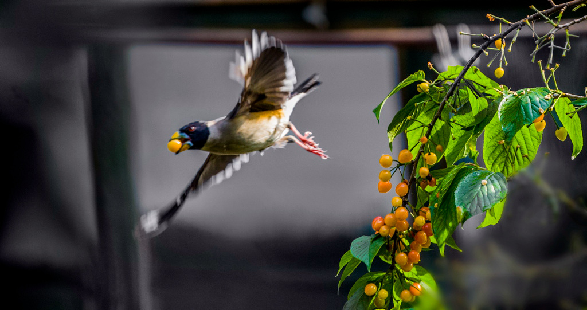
(1) How far is the bird at (242, 122) from me, looking through this camera in mm? Return JSON.
Solution: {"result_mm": 697}
